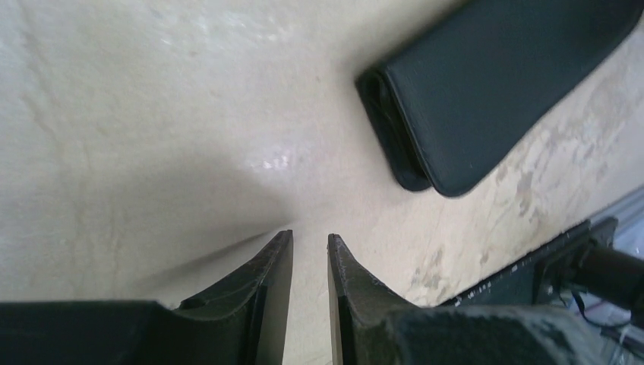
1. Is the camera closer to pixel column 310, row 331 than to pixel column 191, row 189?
No
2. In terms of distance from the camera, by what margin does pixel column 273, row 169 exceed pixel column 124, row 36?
Something like 0.044m.
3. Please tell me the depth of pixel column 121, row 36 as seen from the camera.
0.105m, roughly.
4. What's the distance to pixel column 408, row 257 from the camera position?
It's roughly 0.227m from the lens.
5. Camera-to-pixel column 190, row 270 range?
About 0.143m from the camera.
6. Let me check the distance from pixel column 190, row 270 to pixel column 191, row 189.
Around 0.037m, point to point.
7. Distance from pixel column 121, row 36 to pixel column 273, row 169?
Roughly 0.074m.
